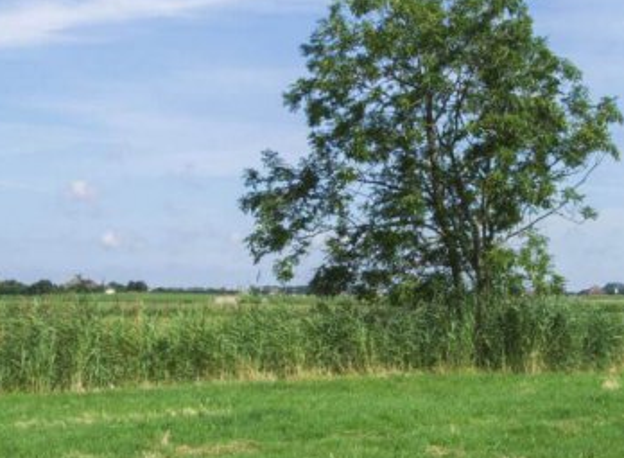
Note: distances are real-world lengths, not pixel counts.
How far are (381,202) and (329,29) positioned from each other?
504cm

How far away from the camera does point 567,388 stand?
1904 cm

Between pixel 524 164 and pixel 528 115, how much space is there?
131cm

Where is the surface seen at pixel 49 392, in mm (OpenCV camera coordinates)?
(-5005, 3110, 20699)

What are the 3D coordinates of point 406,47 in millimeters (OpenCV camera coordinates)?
(2546, -4889, 28201)

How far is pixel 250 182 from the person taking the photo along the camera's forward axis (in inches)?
1217

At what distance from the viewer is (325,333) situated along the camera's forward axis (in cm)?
2474

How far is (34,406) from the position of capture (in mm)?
17489

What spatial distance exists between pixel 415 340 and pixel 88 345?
801 cm

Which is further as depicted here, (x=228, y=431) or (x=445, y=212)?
(x=445, y=212)

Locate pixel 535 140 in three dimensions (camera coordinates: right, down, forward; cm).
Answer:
(597, -235, 2781)

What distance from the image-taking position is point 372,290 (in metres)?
29.7

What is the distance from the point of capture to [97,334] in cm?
2187

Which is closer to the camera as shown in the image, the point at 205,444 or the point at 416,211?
the point at 205,444

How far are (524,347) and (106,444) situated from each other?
16.0m

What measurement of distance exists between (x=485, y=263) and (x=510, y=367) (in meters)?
3.69

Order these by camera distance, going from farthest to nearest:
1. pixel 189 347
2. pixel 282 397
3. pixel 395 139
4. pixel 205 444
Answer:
1. pixel 395 139
2. pixel 189 347
3. pixel 282 397
4. pixel 205 444

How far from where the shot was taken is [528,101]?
28.2 m

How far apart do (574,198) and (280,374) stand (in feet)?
33.2

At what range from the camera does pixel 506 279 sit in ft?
93.5

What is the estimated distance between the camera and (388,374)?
23.8m

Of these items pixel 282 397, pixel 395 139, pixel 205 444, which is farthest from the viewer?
pixel 395 139

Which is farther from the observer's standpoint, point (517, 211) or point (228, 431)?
point (517, 211)
